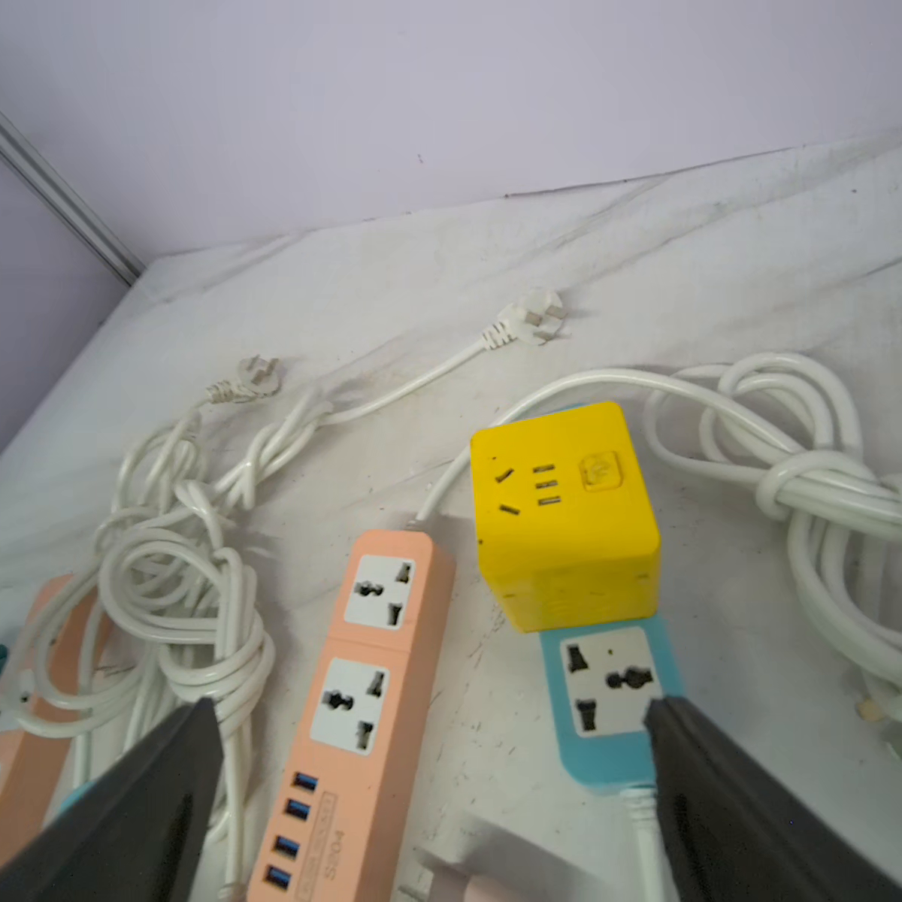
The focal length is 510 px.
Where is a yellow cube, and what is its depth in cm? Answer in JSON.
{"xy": [566, 528], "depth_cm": 17.1}
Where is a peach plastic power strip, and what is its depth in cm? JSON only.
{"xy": [340, 800], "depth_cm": 21.2}
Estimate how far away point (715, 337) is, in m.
0.296
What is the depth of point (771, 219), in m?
0.327
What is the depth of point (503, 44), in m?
0.364
